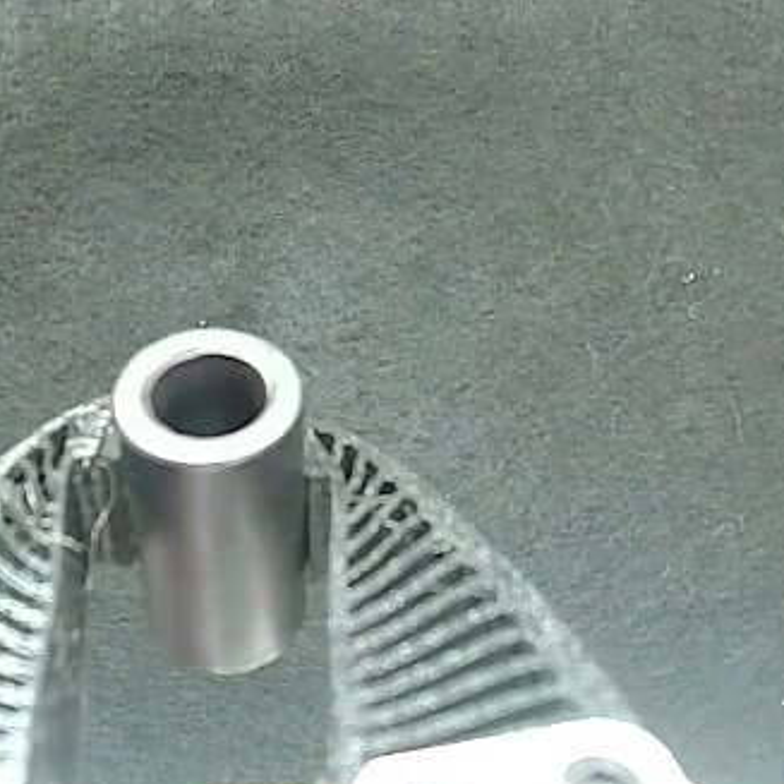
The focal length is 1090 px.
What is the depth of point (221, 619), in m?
0.12
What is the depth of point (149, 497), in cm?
11.6
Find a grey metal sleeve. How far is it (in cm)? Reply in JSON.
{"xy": [209, 535], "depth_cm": 11.7}
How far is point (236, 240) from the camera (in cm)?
25.5
